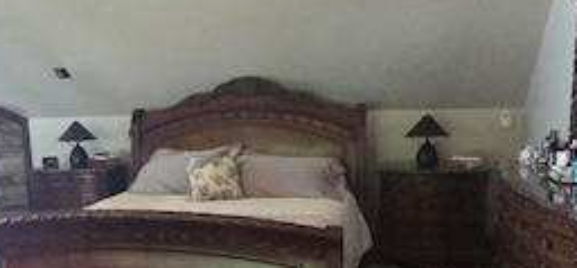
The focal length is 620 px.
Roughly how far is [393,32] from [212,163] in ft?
4.68

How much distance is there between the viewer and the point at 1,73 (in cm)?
473

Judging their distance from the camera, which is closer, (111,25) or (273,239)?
(273,239)

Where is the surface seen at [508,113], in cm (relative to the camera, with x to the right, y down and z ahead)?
(161, -13, 466)

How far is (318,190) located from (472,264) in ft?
4.36

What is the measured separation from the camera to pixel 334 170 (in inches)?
169

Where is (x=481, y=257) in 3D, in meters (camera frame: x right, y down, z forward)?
(1.38, 0.90, 4.43)

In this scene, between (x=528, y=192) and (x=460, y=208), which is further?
(x=460, y=208)

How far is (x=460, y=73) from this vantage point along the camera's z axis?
171 inches

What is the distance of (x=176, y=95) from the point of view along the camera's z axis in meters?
4.82

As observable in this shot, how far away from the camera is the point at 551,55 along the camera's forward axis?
12.8 feet

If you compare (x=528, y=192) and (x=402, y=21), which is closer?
(x=528, y=192)

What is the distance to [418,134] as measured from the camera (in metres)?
4.53

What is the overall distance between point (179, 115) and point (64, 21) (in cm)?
111

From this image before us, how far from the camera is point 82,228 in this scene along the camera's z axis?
2813mm

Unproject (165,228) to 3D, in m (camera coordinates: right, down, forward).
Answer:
(-0.56, 0.43, 2.75)

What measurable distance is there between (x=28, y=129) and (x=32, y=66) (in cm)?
96

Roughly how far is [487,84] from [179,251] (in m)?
2.68

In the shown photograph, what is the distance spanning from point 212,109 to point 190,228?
6.69ft

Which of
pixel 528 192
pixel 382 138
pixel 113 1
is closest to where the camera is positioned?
pixel 528 192

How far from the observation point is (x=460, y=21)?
3.92 metres

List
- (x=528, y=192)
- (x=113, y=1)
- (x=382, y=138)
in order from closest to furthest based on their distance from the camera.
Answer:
(x=528, y=192)
(x=113, y=1)
(x=382, y=138)

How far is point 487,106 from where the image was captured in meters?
4.68
